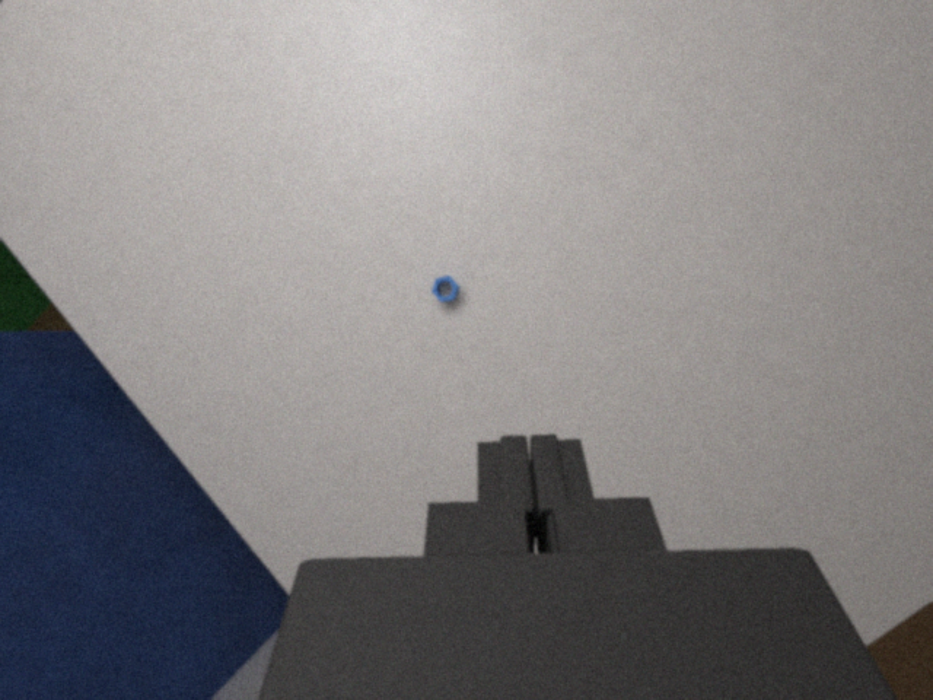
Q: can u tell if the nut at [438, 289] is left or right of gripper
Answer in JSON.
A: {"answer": "left"}
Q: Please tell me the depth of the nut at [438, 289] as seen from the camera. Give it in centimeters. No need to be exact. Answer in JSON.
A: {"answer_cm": 39}
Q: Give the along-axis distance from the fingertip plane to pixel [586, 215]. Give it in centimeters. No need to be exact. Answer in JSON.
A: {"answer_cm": 25}
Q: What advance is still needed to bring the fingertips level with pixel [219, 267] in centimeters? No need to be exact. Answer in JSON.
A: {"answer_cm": 27}
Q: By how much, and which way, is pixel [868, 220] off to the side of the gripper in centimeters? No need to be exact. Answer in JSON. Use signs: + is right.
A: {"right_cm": 22}
